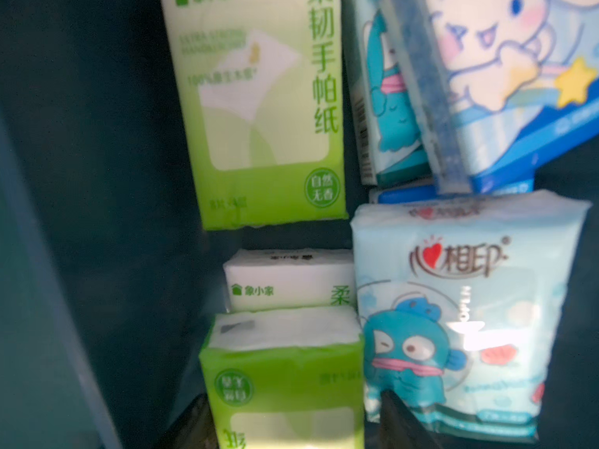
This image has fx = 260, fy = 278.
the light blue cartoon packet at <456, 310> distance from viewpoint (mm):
72
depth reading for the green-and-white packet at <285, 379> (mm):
77
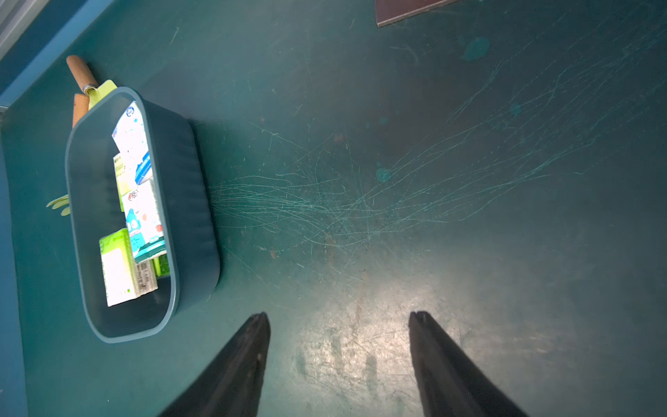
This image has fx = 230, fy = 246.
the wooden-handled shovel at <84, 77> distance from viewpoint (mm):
360
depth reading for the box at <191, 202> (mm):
260
